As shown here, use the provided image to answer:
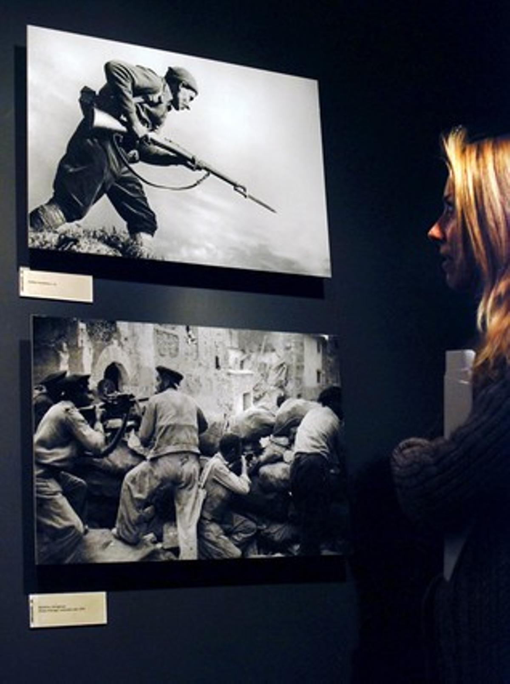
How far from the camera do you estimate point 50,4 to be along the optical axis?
3332mm

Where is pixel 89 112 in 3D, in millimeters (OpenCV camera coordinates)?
(-433, -599, 3199)

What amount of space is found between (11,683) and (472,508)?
114cm

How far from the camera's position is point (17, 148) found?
3154 mm

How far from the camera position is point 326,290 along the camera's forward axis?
3525mm

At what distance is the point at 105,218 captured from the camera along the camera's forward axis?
3.15m

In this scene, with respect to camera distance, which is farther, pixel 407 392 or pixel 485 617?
pixel 407 392

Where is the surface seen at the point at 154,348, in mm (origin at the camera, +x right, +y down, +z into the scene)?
(-258, 17, 3158)

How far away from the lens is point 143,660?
9.86ft

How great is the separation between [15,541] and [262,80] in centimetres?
149

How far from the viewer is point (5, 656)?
2850 millimetres

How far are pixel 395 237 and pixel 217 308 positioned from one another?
2.25ft

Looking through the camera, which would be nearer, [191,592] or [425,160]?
[191,592]

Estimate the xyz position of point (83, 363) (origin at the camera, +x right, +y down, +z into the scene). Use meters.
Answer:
(-0.43, 0.05, 3.05)

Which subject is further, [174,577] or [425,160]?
[425,160]

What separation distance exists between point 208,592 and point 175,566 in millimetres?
115

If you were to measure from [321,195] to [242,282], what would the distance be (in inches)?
14.4

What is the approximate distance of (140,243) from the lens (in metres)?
3.18

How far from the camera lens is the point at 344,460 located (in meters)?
3.35

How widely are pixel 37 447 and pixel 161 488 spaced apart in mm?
332

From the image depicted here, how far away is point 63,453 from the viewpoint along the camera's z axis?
2961 mm
